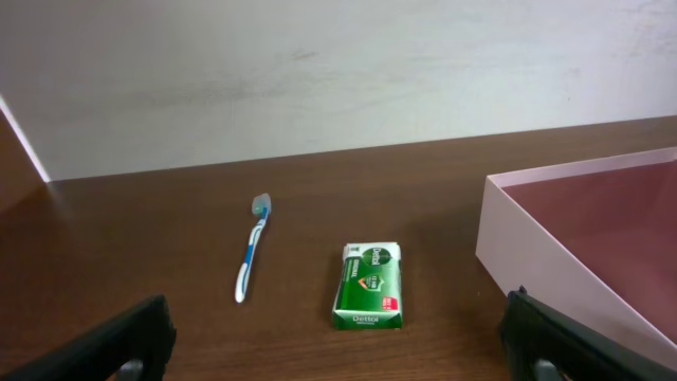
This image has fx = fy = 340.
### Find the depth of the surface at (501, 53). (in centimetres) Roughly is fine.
I'd estimate 55 centimetres.

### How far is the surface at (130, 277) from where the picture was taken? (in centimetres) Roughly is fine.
It's about 38 centimetres away.

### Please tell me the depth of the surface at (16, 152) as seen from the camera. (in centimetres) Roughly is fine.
That's 59 centimetres.

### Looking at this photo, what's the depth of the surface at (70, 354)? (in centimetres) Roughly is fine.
Looks like 6 centimetres.

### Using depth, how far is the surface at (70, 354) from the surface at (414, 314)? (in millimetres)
Somewhere around 272 millimetres.

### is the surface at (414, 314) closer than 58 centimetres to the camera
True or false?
true

